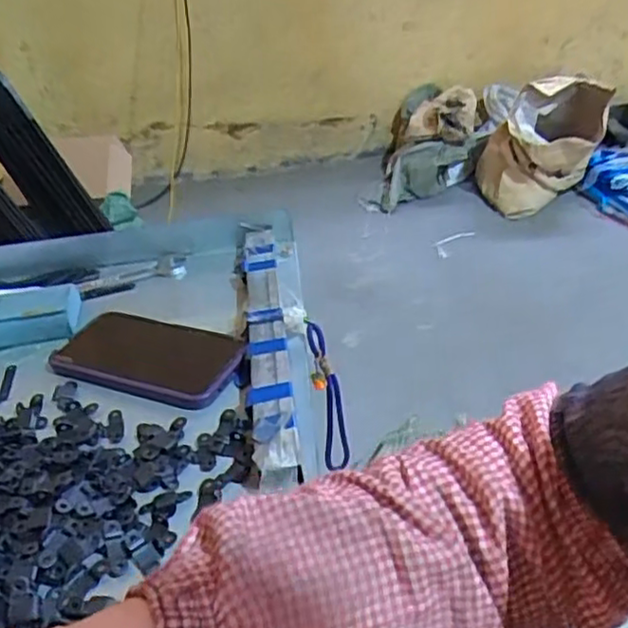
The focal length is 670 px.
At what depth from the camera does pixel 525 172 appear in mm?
2261

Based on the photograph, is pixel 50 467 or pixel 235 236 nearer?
pixel 50 467

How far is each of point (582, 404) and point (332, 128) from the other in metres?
2.390

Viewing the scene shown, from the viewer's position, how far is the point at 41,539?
1.350 ft

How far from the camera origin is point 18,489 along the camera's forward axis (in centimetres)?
44.6

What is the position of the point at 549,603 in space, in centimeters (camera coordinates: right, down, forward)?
(11.2, 13.8, 31.9)

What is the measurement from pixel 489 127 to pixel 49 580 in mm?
2533

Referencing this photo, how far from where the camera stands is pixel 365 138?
268.6 centimetres

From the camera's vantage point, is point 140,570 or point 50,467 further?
point 50,467

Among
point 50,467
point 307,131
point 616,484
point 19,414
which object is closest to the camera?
point 616,484

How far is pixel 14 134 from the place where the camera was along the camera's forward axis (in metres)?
1.658

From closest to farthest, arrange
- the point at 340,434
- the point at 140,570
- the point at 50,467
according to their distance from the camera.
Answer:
the point at 140,570 < the point at 50,467 < the point at 340,434

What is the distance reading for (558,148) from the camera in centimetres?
222.0

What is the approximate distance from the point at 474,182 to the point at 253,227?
1.967m

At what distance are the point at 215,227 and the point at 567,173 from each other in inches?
75.94

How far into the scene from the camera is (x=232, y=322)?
587 millimetres

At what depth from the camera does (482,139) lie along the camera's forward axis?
256.3 centimetres

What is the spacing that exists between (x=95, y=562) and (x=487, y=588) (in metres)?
0.232

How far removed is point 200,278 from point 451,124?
6.677 feet

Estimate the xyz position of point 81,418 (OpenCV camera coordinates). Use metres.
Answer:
(-0.175, 0.079, 0.507)

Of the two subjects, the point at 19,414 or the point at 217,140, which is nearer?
the point at 19,414

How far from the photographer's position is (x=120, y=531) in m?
0.414

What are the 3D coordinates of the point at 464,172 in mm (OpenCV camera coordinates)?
(576, -544, 2581)
